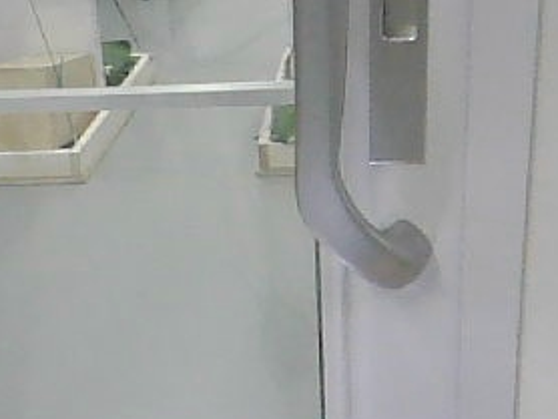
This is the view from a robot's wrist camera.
Range to the point at column 460, row 145? Answer: roughly 50.3 cm
How far away from the viewer does the white jamb seen at column 540, row 207 sit? Answer: roughly 52.1 cm
Tell me the distance between the camera and the handle seen at column 322, row 69. Answer: roughly 44.2 cm
How far is the point at column 153, row 133 from the white jamb seen at column 540, row 207? Answer: roughly 20.5 cm
does the point at column 542, row 289 sit further than 30 cm away from the lens
Yes or no? Answer: yes
Does the camera see the point at column 119, row 87 at a greater distance than the point at column 308, row 417? Yes or no? Answer: no
The point at column 153, row 133 — depth? Answer: roughly 52.7 cm
What's the distance from my viewpoint to the point at column 426, row 5? Answer: roughly 47.7 cm
